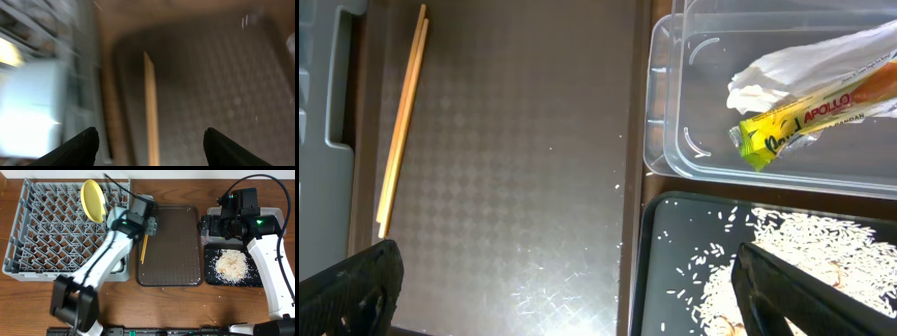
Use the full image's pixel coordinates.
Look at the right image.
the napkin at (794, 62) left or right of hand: Right
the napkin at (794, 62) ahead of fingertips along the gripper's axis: 19cm
